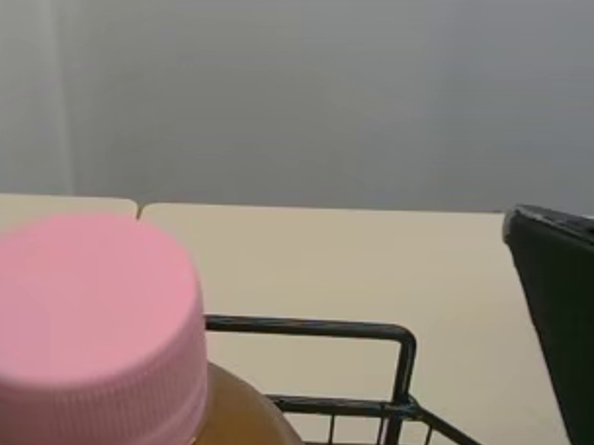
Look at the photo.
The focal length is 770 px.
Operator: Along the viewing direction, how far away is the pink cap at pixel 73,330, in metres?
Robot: 0.073m
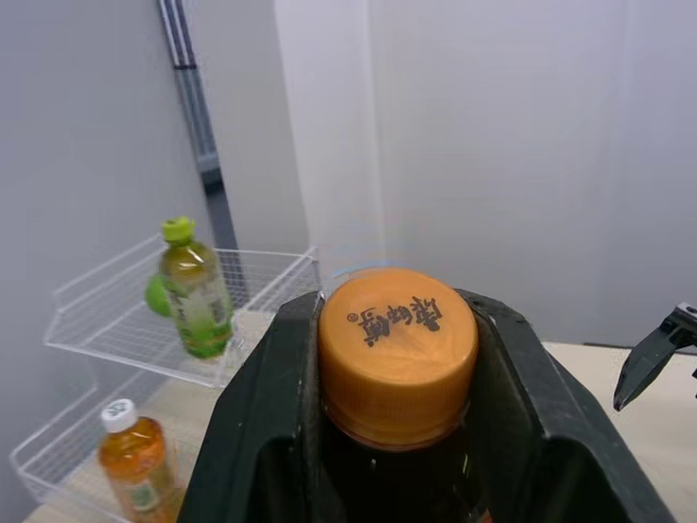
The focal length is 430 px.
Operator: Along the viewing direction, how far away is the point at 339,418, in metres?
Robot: 0.078m
